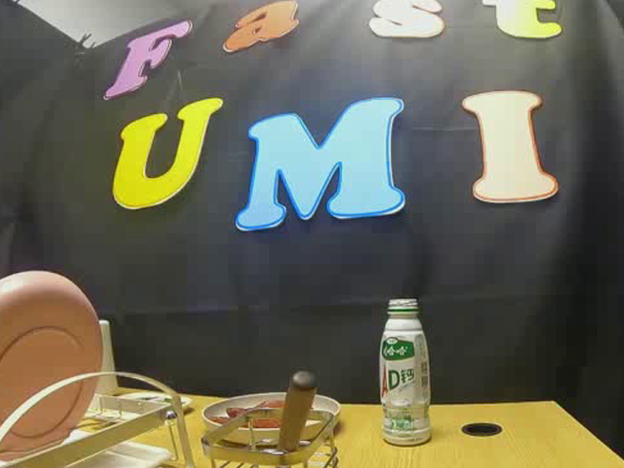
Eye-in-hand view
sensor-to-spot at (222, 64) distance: 42.3in
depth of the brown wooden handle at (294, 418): 8.2in
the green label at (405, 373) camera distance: 18.5in
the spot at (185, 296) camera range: 34.6in
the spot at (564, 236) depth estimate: 26.6in
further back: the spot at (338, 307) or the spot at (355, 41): the spot at (355, 41)
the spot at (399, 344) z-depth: 19.0in
